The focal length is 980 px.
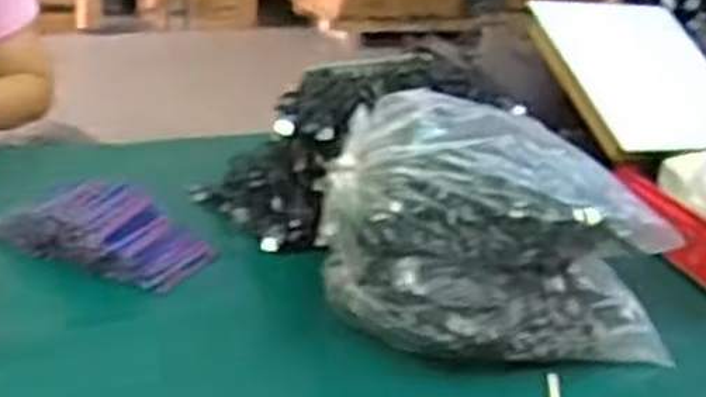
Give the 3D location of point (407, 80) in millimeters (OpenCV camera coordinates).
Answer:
(54, -118, 994)

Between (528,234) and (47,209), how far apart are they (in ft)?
1.455

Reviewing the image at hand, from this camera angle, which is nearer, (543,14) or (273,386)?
(273,386)

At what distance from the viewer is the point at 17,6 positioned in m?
1.220

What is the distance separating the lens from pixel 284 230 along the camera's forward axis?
0.993 m

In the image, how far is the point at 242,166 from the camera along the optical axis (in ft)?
3.506

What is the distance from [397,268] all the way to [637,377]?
0.786ft

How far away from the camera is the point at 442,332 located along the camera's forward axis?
81.3cm

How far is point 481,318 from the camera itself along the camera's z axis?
815mm

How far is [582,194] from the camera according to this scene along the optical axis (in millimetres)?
806

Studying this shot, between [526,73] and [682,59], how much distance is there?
209mm

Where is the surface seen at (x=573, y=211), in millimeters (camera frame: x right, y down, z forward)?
(174, 11, 790)

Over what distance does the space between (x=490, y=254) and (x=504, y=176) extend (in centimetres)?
7.1

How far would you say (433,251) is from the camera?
81.2 centimetres

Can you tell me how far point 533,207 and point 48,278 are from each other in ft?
1.424

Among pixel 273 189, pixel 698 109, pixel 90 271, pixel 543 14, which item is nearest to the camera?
pixel 90 271

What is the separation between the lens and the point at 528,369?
85.0 cm

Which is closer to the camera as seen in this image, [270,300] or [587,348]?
[587,348]

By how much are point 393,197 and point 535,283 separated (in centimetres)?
14.1

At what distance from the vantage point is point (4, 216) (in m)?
0.931

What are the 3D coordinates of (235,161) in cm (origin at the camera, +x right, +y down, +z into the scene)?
(-13.1, -4.2, 109.1)

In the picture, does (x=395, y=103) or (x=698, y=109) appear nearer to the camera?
(x=395, y=103)

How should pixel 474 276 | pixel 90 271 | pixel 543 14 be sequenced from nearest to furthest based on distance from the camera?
1. pixel 474 276
2. pixel 90 271
3. pixel 543 14
